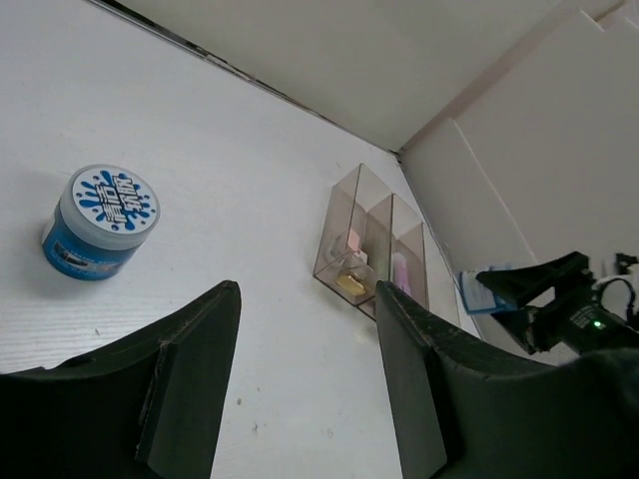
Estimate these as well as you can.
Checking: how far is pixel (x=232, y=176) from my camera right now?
0.490m
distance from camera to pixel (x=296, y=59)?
0.680m
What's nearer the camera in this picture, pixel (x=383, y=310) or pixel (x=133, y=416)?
Pixel (x=133, y=416)
